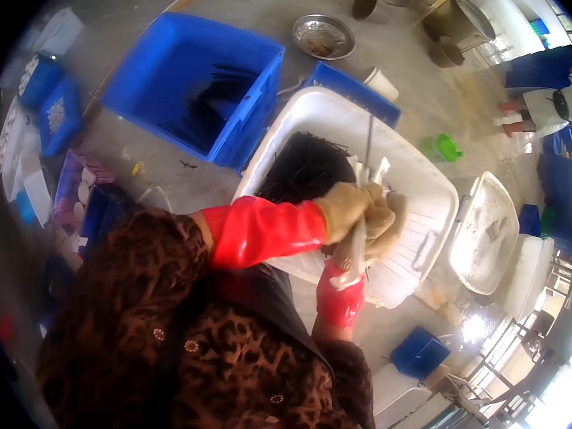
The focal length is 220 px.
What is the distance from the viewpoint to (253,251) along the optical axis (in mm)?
290

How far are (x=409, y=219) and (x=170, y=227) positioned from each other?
901 mm

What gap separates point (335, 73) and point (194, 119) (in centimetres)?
71.9

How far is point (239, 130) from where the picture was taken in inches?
27.72

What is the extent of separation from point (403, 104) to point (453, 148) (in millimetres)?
476

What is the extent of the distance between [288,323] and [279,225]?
0.137 meters

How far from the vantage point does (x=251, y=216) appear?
0.292 meters

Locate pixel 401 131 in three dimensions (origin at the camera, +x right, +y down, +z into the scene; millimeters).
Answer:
(769, -574, 1260)

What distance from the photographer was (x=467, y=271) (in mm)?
951

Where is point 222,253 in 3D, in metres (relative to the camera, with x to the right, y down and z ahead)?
(-0.086, 0.051, 0.282)

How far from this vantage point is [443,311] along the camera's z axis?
1.373m

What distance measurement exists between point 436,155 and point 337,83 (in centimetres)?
78.3

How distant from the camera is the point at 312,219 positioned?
0.309 metres

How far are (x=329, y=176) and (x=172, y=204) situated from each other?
896 millimetres

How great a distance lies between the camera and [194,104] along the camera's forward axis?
0.722 metres

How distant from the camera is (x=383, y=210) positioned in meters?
0.323

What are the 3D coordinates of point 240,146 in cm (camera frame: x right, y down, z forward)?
(-17.4, -25.4, 78.9)

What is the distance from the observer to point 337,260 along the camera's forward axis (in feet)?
1.189

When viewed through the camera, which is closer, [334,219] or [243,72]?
[334,219]
